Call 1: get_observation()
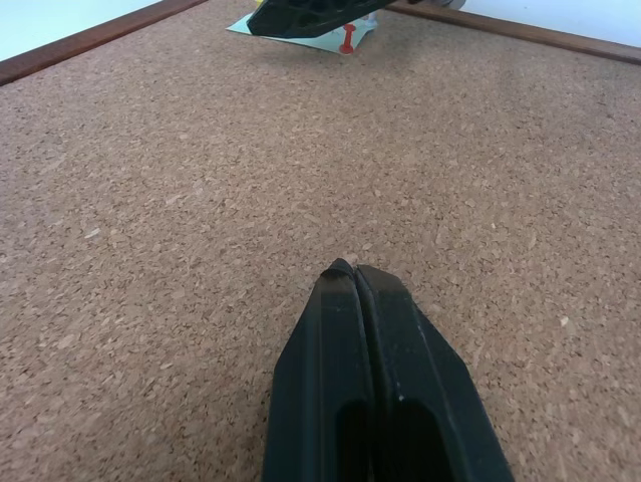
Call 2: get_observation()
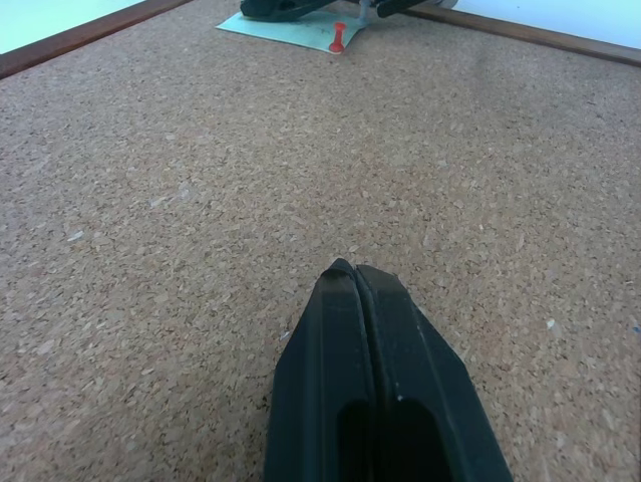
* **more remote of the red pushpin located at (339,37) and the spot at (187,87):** The red pushpin located at (339,37).
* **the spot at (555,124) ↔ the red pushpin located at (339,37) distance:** 0.112 metres.
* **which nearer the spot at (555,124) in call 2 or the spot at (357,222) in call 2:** The spot at (357,222) in call 2.
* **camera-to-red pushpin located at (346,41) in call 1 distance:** 0.205 metres.
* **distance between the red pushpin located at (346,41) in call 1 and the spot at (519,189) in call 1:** 0.122 metres.
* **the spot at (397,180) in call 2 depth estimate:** 0.138 metres.
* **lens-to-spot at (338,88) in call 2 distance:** 0.180 metres.
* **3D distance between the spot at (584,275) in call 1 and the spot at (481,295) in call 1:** 0.033 metres.
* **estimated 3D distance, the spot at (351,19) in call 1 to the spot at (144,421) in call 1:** 0.179 metres.
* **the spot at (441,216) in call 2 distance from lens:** 0.127 metres.
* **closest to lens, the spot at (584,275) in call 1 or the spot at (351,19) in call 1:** The spot at (584,275) in call 1.
